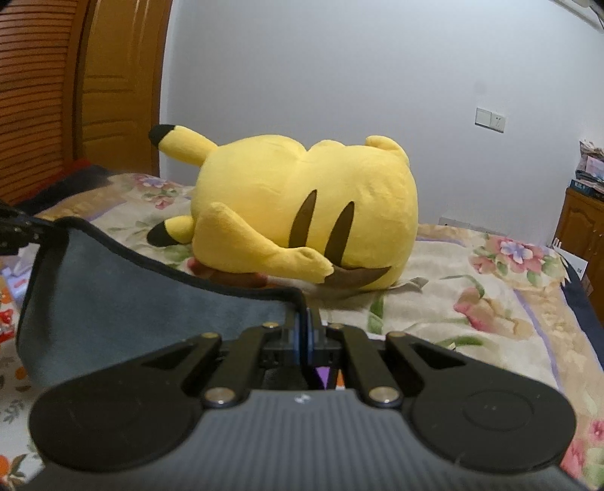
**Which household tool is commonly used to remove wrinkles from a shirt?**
A clothes iron

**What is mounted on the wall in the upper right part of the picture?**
A white switch or socket panel

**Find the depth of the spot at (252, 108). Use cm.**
143.5 cm or so.

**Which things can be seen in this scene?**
The scene shows a large yellow plush toy, floral bedding, a grey panel with a dark edge, a black gripper, wooden furniture and a wall plate.

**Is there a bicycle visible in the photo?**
No, there is no bicycle visible in the photo.

